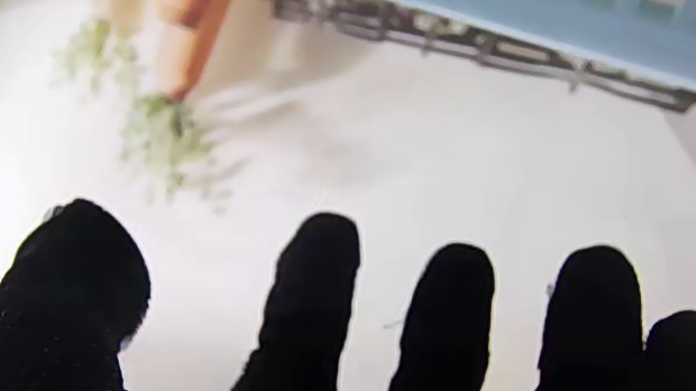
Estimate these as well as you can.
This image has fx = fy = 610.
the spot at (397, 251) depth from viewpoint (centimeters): 47
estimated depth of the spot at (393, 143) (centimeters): 50
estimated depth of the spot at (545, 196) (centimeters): 41
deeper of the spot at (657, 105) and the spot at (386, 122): spot at (386, 122)
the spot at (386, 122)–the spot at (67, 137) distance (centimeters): 46
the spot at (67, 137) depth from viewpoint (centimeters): 77
